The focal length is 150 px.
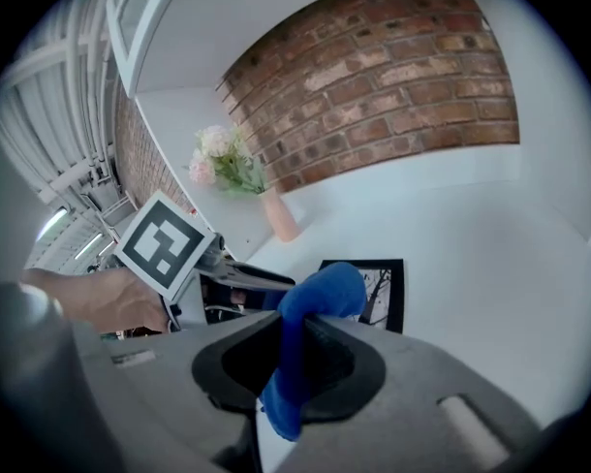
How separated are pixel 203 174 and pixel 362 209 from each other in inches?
12.75

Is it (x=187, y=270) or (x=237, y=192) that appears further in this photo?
(x=237, y=192)

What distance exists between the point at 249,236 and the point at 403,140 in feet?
1.566

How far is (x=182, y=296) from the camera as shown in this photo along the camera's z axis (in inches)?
3.60

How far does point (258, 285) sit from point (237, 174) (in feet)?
0.757

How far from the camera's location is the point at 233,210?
350 millimetres

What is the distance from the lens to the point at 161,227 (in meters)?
0.086

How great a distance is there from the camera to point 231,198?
34.6 cm

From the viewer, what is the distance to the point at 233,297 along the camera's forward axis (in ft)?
0.405

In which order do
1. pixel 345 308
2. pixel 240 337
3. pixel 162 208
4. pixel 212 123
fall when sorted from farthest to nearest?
pixel 212 123, pixel 345 308, pixel 162 208, pixel 240 337

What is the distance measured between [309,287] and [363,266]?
0.109 metres

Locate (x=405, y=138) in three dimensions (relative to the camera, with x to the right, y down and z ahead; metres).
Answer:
(0.276, -0.245, 0.274)

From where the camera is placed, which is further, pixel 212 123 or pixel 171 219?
pixel 212 123

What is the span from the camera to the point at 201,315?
9.5 centimetres

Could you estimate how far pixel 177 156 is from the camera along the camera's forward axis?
240mm

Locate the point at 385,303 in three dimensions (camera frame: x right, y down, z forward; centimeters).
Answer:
(9.3, 7.0, 13.0)

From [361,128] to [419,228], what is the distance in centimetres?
29.0

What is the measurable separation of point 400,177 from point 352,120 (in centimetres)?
19.1

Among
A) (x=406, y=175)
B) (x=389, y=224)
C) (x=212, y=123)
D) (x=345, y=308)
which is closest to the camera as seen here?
(x=345, y=308)

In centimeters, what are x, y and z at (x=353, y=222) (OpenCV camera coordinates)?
(12.1, -3.0, 29.5)

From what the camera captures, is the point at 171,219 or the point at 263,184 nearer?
the point at 171,219

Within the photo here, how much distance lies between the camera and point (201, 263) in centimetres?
11.1

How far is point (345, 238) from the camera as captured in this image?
264 millimetres
